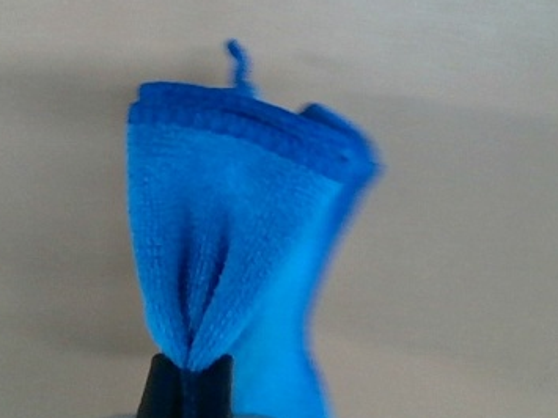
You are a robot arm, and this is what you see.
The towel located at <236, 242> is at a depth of 14.6 cm.
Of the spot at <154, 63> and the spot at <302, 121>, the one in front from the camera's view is the spot at <302, 121>.
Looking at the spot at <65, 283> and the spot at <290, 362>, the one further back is the spot at <65, 283>.
